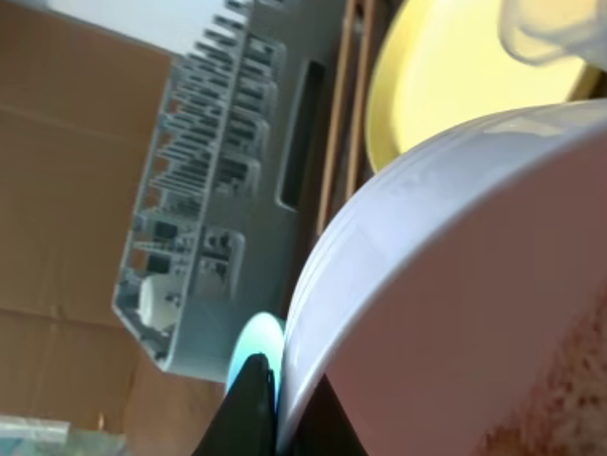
What is the true 3D distance from the spot at pixel (162, 48) to the spot at pixel (470, 384)? Spell it out. one hundred eleven centimetres
Out of the spot at pixel (470, 384) and the spot at pixel (71, 132), which is closer in? the spot at pixel (470, 384)
Which one's nearer, the spot at pixel (178, 218) or the spot at pixel (149, 76)? the spot at pixel (178, 218)
How much distance separates the camera from the spot at pixel (162, 48)? Spell it out. one hundred ten centimetres
So how far away from us is the spot at pixel (31, 394) in this picture? Spell it out. one hundred one centimetres
What's the camera depth reading for the spot at pixel (3, 95)? Spell it out. ninety-eight centimetres
